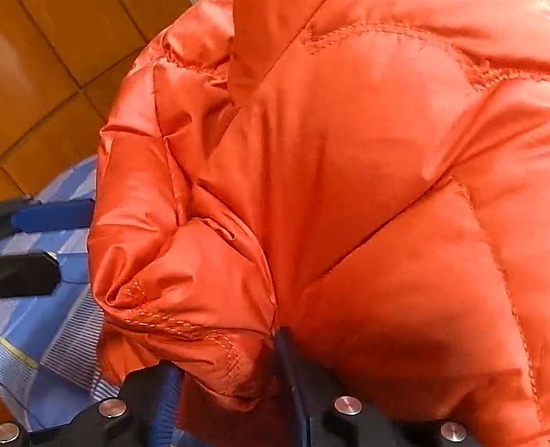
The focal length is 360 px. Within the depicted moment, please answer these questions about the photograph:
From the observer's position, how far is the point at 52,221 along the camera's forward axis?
8.06 inches

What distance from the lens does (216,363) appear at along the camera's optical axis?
10.5 cm

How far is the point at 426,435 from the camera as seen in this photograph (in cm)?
6.7

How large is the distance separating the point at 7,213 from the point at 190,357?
19.1cm

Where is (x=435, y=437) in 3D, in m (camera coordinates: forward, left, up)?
(0.064, -0.039, -0.047)

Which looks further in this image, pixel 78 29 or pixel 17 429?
pixel 78 29

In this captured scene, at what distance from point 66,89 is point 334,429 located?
4.067ft

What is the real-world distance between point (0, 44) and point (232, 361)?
1.213m

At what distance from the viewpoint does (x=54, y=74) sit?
0.924 meters

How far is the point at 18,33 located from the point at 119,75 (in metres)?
0.423

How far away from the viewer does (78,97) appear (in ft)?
3.312

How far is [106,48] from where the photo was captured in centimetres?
108.1

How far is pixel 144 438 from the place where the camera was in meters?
0.066

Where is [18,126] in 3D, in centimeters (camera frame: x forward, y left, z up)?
(84.0, 76.2, 31.6)

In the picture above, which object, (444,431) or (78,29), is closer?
(444,431)

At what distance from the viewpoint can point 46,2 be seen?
85.5 centimetres
